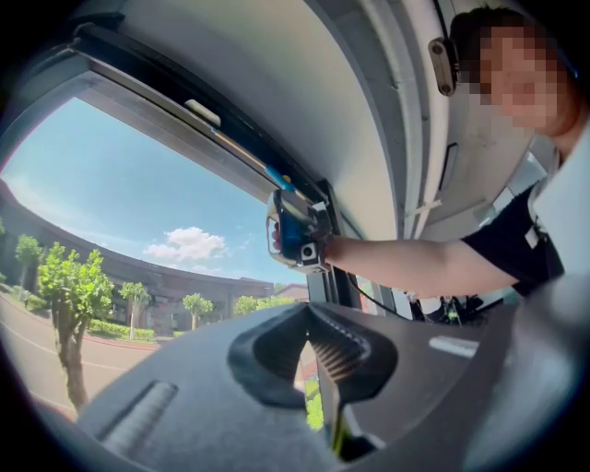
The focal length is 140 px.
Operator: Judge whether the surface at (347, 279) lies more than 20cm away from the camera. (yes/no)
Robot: Yes.
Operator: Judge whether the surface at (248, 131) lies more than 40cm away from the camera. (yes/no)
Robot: No.
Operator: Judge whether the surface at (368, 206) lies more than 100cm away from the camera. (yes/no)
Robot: No.
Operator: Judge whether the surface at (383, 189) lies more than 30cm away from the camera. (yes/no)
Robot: Yes.
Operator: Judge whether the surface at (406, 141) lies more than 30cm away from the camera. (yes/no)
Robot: Yes.
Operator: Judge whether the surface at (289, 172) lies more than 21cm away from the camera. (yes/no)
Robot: Yes.
